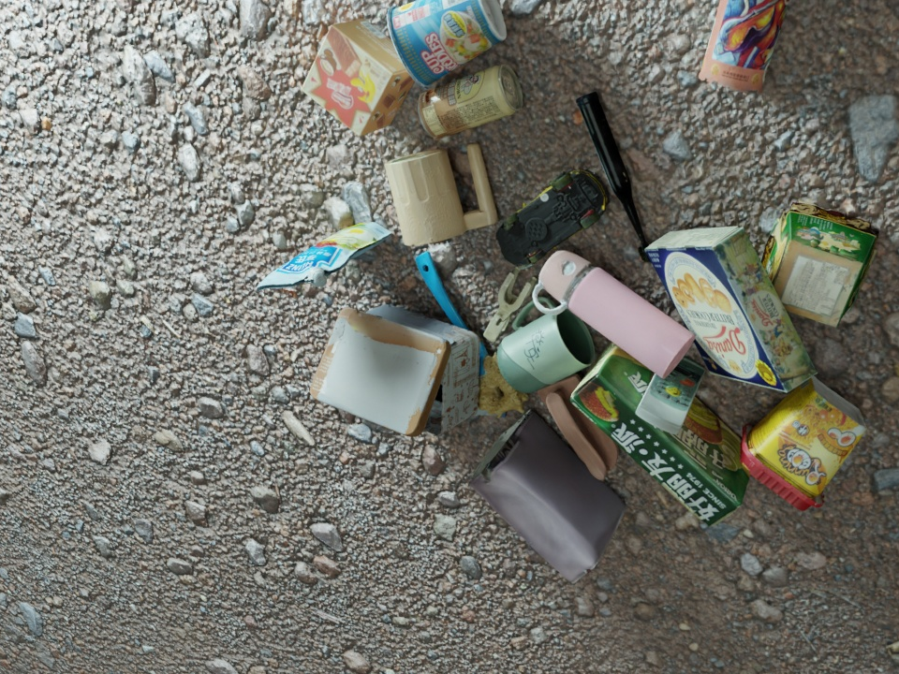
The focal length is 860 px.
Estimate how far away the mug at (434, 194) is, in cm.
107.3
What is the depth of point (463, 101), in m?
0.99
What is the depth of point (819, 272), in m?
0.89
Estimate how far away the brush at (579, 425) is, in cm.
114.2
